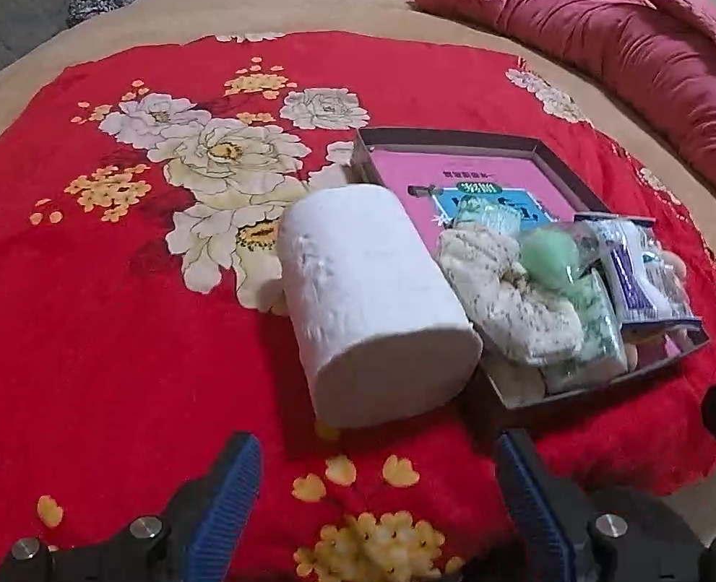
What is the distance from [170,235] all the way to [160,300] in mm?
69

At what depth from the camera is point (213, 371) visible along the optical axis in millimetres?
256

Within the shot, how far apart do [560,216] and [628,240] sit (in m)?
0.137

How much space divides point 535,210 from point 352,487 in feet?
1.054

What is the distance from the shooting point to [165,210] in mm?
352

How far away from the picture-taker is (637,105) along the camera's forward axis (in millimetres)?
745

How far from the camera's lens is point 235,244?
330mm

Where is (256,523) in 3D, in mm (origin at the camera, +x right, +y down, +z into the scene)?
(-55, 120, 204)

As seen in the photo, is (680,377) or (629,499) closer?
(629,499)

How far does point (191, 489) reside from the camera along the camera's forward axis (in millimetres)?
90

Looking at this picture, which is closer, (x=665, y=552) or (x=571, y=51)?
(x=665, y=552)

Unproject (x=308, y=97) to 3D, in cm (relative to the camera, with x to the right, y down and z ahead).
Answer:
(-6.5, -25.1, 53.5)

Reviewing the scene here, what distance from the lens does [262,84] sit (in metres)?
0.554

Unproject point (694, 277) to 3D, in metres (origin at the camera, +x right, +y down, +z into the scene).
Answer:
(0.354, -0.021, 0.371)

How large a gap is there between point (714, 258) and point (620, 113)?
47.5 centimetres

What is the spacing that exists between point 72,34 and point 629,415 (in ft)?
4.253

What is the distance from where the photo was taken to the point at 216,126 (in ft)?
1.558

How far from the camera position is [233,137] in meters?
0.457

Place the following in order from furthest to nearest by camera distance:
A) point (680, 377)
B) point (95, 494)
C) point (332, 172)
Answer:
point (332, 172) > point (680, 377) > point (95, 494)

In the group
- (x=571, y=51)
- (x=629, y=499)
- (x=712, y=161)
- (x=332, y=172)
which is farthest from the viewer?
(x=571, y=51)

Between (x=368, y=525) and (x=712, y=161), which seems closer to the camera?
(x=368, y=525)

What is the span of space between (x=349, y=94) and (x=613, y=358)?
0.477 metres

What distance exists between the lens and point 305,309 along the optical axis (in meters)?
0.224
